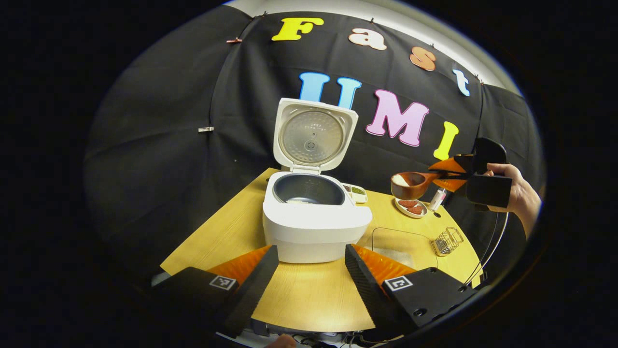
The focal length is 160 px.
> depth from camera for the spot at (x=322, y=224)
10.3 inches
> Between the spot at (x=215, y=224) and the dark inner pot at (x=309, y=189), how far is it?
13.7 inches
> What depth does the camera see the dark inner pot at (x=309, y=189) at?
21.2 inches
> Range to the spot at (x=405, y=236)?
18.8 inches
